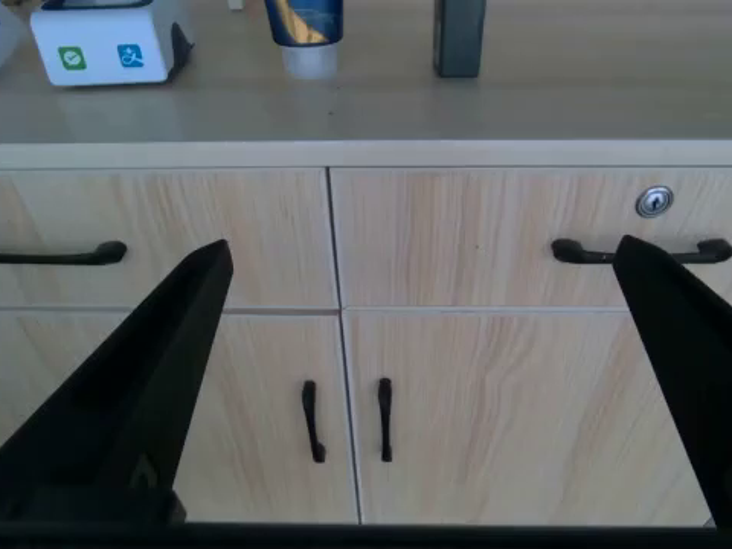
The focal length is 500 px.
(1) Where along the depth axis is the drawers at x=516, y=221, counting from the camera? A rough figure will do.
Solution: Somewhere near 0.30 m.
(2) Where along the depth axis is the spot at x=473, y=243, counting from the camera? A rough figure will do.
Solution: Somewhere near 0.31 m.
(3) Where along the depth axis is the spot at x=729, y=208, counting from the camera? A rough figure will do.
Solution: Somewhere near 0.31 m.
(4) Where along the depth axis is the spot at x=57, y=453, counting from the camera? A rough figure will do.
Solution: Somewhere near 0.07 m.
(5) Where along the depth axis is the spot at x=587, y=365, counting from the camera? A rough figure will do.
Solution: Somewhere near 0.42 m.
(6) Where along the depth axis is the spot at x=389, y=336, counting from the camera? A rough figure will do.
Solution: Somewhere near 0.38 m.
